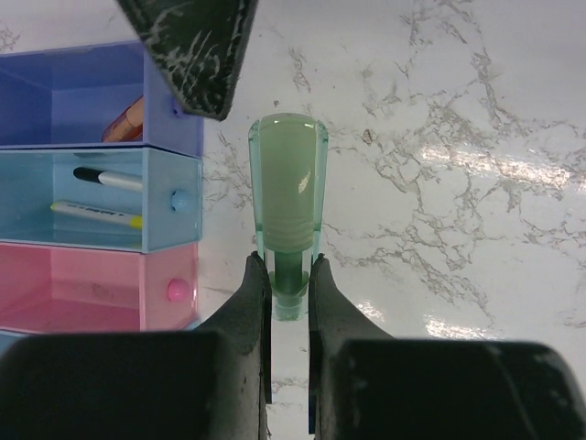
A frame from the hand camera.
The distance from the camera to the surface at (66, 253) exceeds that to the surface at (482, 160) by nine centimetres.
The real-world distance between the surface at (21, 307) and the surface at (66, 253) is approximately six centimetres.
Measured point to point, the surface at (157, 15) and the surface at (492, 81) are twenty-six centimetres apart.
